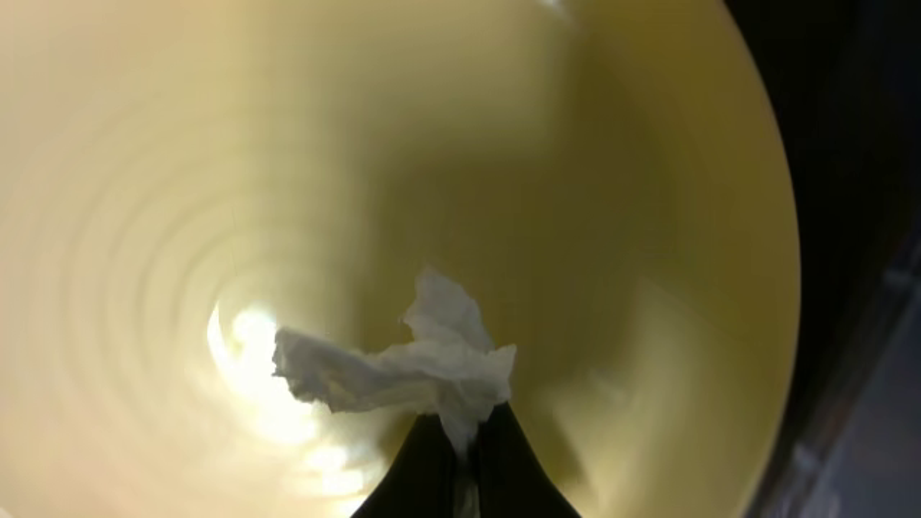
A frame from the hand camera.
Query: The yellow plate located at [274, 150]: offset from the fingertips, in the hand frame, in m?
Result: left: 0.035 m; up: 0.052 m; forward: 0.018 m
